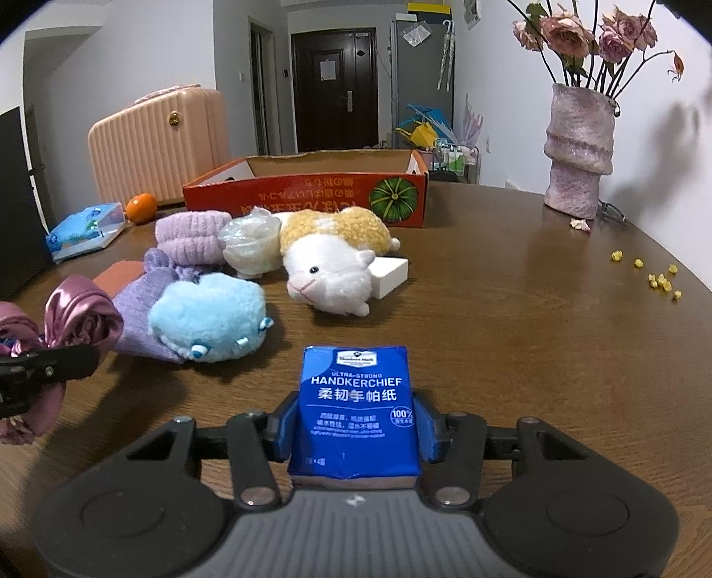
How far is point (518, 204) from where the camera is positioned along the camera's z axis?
50.8cm

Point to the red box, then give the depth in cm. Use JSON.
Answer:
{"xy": [307, 195], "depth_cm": 38.5}

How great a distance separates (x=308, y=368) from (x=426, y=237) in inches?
11.12

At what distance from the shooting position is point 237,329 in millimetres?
201

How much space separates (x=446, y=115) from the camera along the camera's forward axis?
2.491m

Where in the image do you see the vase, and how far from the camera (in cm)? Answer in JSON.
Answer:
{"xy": [579, 156], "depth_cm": 40.9}

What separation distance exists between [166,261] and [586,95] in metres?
0.638

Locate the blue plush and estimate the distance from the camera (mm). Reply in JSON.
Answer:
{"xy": [209, 319], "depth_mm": 193}

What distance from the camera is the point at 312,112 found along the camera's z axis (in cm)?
403.1

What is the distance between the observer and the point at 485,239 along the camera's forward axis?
37.7 centimetres

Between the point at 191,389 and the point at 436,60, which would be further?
the point at 436,60

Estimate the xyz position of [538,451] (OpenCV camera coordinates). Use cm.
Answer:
(4.5, 3.3, 6.9)

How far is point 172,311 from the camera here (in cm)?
19.5

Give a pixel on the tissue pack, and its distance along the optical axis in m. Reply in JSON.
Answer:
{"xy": [358, 408], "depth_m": 0.128}

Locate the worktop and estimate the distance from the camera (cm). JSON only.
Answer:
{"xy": [512, 311], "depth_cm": 25.7}

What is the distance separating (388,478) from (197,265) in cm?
28.2

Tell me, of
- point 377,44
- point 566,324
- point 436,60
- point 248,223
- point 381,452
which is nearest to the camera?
point 381,452

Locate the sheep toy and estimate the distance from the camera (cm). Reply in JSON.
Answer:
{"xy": [333, 267], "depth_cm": 23.1}

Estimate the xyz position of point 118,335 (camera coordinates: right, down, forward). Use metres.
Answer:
(-0.145, 0.008, 0.163)

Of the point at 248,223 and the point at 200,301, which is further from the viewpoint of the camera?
the point at 248,223

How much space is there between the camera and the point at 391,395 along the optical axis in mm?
134

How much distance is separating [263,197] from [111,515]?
1.334ft

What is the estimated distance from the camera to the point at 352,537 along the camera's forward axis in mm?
46
